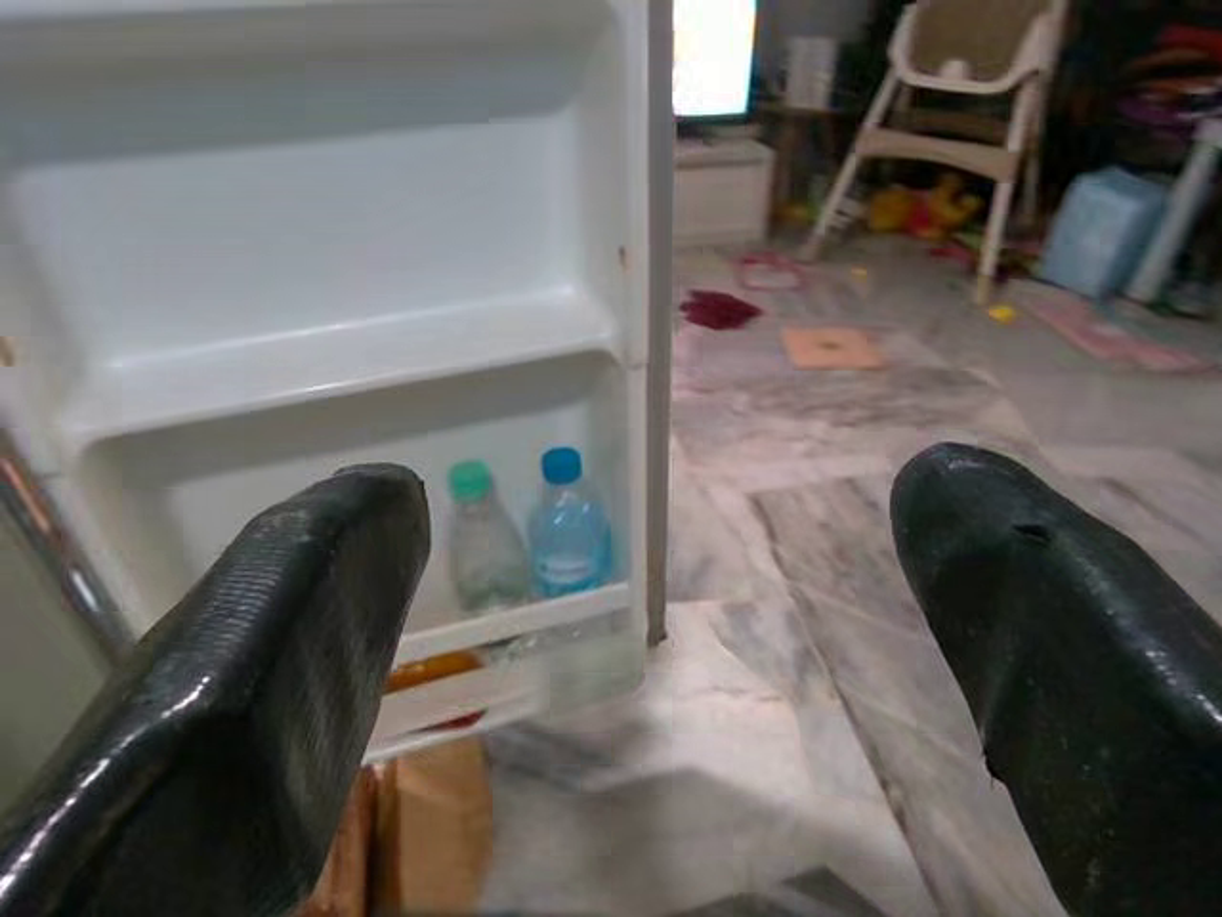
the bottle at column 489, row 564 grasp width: 53 mm.
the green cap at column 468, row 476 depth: 552 mm.
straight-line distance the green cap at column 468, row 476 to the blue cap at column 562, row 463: 68 mm.
